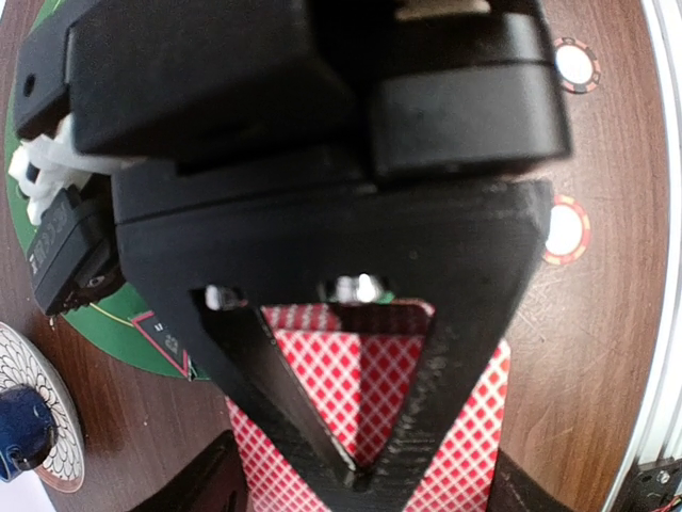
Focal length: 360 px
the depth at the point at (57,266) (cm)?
It's roughly 7.8cm from the lens.

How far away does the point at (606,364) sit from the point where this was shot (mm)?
Depth: 201mm.

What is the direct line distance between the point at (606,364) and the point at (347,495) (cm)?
Somewhere around 22.5cm.

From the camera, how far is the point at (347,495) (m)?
Around 0.066m.

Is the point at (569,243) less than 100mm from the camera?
no

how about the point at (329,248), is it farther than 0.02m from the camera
yes

